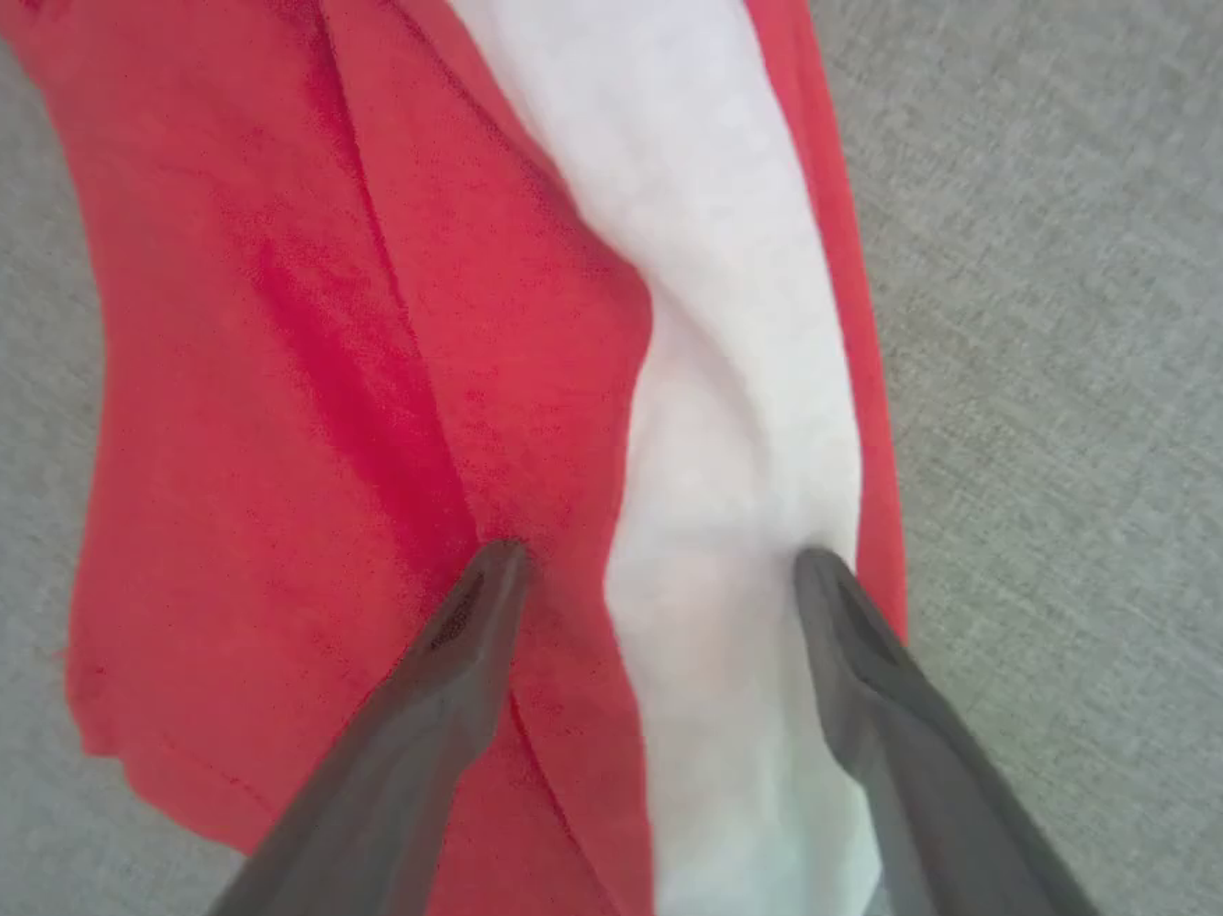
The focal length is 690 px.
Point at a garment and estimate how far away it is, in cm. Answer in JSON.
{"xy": [473, 246], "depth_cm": 9.6}
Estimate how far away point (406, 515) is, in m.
0.102
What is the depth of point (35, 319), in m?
0.107
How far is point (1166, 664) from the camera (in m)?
0.100
